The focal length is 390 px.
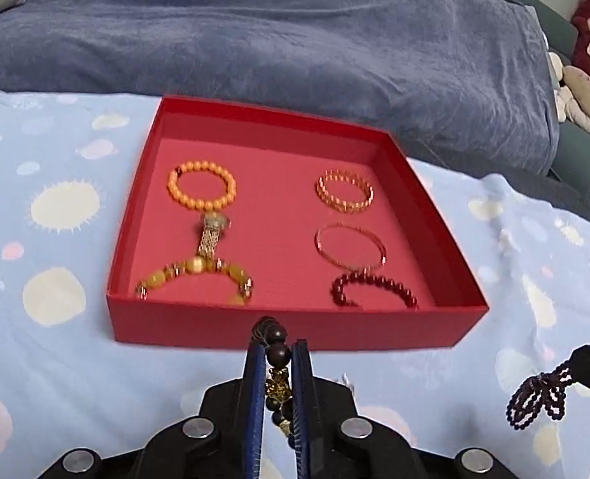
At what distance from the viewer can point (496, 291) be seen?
0.336 meters

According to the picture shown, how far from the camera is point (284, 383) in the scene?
118 millimetres

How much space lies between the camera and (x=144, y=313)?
0.191 meters

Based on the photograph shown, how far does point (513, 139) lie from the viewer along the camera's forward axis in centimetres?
107.4

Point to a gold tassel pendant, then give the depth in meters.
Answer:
(212, 234), 0.282 meters

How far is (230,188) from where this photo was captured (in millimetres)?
335

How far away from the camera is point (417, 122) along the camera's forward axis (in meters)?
0.977

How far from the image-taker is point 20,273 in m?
0.220

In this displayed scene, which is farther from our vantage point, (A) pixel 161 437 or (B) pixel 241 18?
(B) pixel 241 18

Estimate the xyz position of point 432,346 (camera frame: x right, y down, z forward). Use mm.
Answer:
(100, 77, 265)

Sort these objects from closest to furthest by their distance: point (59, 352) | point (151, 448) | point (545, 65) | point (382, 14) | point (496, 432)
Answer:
point (151, 448) < point (59, 352) < point (496, 432) < point (382, 14) < point (545, 65)

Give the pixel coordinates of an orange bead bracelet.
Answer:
(202,186)

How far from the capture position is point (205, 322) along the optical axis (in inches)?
7.95

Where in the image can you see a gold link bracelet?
[345, 191]

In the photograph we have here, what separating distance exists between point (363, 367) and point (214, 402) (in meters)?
0.171

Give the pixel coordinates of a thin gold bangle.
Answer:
[350, 246]

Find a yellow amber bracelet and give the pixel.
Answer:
(193, 278)

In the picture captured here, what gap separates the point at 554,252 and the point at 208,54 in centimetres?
77.2

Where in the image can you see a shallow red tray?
(295,327)

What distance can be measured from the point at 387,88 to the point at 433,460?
0.984 m

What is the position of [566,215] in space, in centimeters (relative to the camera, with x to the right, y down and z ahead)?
(44.5, -4.3, 53.0)

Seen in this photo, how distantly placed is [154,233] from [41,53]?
0.735 m

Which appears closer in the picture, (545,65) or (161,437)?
(161,437)
